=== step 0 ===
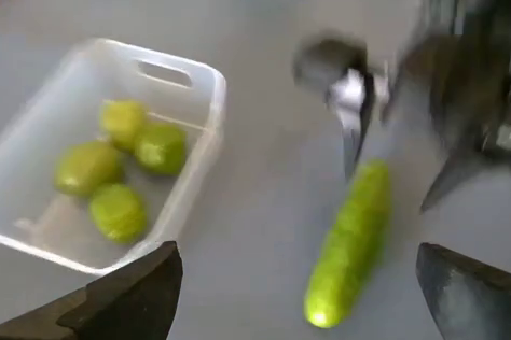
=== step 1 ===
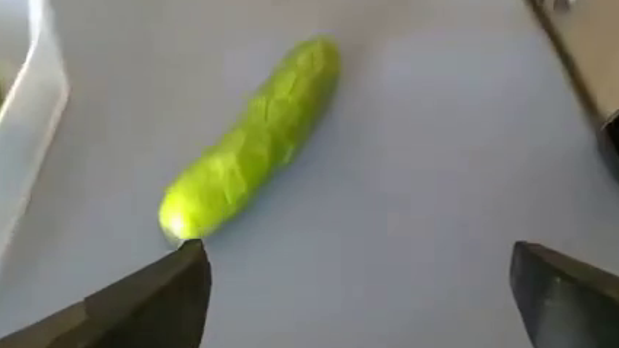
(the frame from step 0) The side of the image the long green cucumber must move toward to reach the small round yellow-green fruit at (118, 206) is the left.
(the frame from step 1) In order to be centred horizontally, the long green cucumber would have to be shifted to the right.
